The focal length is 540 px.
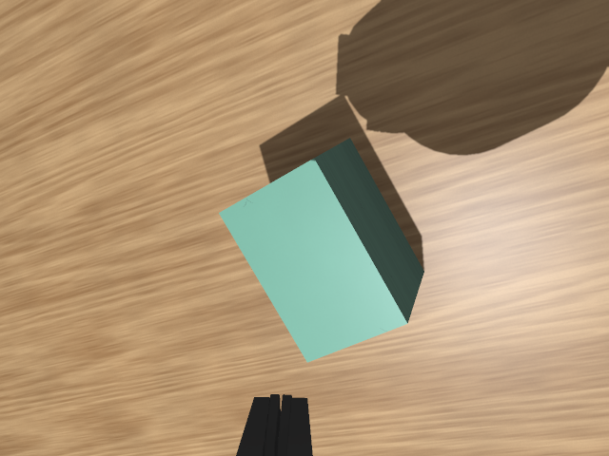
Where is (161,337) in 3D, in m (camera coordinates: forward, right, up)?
(0.371, -0.098, -0.075)

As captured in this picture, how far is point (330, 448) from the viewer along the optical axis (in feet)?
1.156

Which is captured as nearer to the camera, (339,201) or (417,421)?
(339,201)

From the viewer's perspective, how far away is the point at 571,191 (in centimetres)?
26.2

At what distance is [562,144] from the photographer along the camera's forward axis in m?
0.258

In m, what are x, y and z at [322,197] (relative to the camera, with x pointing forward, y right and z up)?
(0.235, 0.008, 0.013)

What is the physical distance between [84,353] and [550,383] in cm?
31.3

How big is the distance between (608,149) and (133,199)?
26.7 cm

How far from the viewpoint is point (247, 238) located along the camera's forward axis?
0.828 ft

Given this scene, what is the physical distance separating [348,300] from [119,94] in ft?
0.628

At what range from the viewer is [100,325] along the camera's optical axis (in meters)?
0.385

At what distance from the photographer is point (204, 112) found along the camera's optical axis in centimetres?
31.2

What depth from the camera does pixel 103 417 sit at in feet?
1.350

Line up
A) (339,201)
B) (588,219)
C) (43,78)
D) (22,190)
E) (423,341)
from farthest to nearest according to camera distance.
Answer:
(22,190) > (43,78) > (423,341) > (588,219) > (339,201)

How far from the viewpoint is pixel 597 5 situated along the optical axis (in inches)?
9.34

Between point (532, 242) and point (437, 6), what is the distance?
0.413 ft

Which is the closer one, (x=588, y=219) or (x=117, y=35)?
(x=588, y=219)
